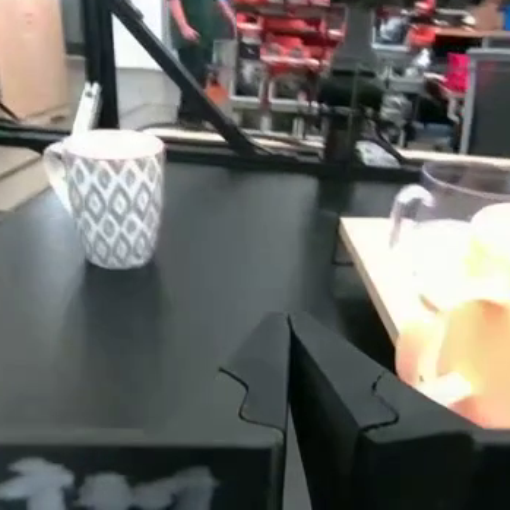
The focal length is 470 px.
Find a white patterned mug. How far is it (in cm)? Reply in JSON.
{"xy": [105, 165], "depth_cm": 36.9}
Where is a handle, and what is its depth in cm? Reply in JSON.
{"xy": [414, 195], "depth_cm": 28.1}
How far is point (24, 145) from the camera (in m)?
0.795
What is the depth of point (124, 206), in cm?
39.0
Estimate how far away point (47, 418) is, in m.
0.271
